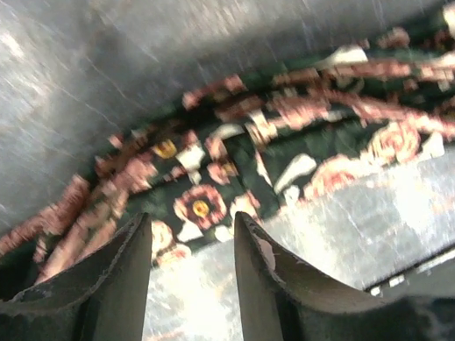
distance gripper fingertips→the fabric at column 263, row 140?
5.2 centimeters

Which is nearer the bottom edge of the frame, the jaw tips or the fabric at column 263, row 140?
the jaw tips

